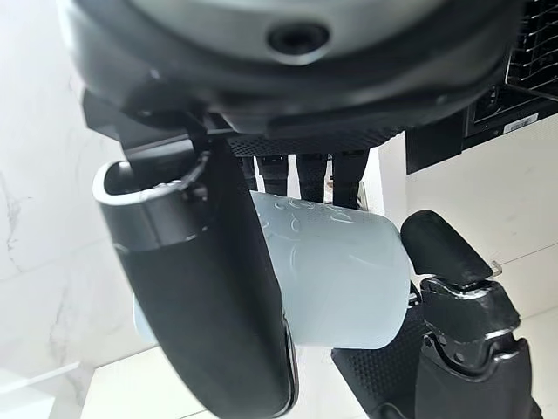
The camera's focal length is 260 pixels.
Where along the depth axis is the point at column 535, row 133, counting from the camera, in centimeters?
about 41.8 cm
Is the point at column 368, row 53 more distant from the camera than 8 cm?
no
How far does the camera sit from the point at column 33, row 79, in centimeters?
about 58.4 cm
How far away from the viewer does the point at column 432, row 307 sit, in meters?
about 0.112 m
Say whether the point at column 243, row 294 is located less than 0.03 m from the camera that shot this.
no
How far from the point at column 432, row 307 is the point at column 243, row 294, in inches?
about 3.6 in
